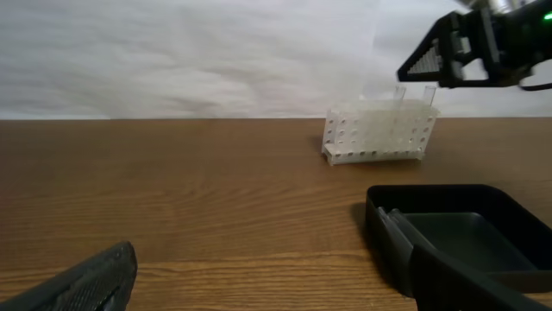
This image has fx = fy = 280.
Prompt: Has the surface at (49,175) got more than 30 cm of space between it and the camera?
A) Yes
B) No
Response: A

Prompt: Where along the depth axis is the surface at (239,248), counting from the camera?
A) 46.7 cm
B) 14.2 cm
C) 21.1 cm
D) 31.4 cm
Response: D

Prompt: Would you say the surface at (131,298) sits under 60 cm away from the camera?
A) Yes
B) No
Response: A

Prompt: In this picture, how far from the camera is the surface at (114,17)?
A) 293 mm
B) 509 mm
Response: B

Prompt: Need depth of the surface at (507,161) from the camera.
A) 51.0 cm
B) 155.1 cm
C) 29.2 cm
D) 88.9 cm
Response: A

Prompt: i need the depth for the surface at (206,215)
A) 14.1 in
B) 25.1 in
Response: A

